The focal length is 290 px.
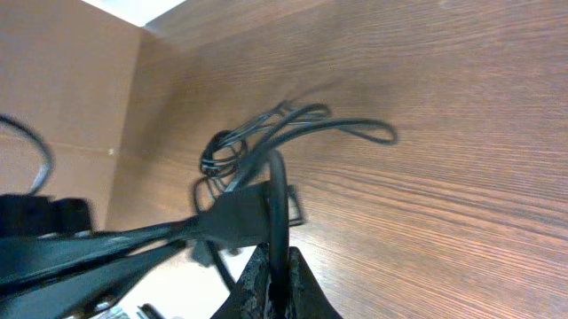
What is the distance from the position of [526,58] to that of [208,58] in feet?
1.786

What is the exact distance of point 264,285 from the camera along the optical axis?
0.070 meters

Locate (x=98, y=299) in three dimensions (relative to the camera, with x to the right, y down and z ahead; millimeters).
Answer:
(-99, 77, 154)

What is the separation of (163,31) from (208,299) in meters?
0.719

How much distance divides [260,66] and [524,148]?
0.384 m

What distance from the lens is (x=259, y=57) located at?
50.3cm

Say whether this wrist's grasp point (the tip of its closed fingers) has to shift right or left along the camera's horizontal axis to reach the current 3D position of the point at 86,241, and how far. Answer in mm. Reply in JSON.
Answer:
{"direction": "left", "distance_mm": 89}

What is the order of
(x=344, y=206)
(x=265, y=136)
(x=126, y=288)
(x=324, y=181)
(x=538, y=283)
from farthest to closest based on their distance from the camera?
(x=265, y=136), (x=324, y=181), (x=344, y=206), (x=538, y=283), (x=126, y=288)

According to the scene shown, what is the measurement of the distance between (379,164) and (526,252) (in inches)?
5.81

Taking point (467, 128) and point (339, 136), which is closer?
point (467, 128)

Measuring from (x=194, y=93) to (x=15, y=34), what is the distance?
0.499 m

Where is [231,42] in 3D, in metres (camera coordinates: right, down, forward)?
(-0.101, -0.232, 0.573)

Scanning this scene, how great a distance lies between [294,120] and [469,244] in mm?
260

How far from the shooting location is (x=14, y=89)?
0.716 metres

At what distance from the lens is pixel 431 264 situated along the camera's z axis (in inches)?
10.92

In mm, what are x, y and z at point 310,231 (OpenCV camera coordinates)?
(37, 97, 378)

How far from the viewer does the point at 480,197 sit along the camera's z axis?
0.259m

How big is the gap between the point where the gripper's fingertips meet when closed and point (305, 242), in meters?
0.297

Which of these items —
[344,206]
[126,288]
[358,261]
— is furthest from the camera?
[344,206]

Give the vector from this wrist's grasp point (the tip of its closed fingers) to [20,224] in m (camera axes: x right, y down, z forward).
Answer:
(-0.146, 0.003, 0.065)

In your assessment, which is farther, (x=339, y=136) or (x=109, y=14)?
(x=109, y=14)

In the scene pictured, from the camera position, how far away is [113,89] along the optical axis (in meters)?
0.879

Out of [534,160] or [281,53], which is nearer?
[534,160]

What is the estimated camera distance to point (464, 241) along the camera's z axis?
0.262 m

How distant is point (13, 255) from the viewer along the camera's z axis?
0.123 metres

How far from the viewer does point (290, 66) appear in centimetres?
44.8

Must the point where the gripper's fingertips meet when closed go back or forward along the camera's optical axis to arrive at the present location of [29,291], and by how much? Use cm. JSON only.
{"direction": "forward", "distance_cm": 2.7}
